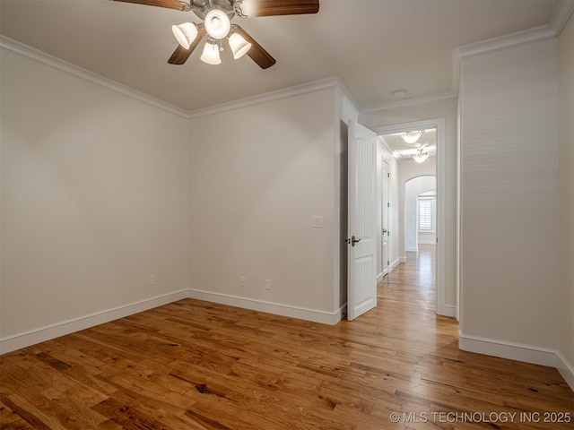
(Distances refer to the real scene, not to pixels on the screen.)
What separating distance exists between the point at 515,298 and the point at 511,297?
25mm

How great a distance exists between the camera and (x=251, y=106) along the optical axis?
3760 millimetres

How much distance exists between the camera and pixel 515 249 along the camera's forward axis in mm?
2418

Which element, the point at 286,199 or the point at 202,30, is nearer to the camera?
the point at 202,30

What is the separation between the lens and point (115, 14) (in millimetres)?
2184

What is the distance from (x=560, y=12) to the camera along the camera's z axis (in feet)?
6.85

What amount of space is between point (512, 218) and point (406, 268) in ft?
15.6

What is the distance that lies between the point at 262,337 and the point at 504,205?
2.56 m

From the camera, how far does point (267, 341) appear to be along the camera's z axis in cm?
276

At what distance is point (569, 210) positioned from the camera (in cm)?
208

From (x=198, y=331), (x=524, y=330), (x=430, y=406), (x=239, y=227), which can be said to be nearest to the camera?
(x=430, y=406)

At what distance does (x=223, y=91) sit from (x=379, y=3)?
2107mm

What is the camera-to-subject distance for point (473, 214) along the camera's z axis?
101 inches

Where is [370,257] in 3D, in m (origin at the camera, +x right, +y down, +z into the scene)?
(1.11, 0.56, 3.73)

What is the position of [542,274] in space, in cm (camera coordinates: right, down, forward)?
(212, 49, 233)

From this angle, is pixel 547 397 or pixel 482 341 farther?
pixel 482 341

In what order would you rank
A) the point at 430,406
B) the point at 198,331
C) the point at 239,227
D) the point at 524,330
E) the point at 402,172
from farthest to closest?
the point at 402,172 → the point at 239,227 → the point at 198,331 → the point at 524,330 → the point at 430,406

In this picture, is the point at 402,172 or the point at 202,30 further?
the point at 402,172

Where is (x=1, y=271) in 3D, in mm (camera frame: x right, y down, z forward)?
(-2504, 499, 2465)

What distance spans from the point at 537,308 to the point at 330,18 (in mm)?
2915

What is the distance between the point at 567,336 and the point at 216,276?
3688 mm

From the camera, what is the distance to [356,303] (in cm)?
338

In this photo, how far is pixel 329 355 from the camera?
2.48 metres
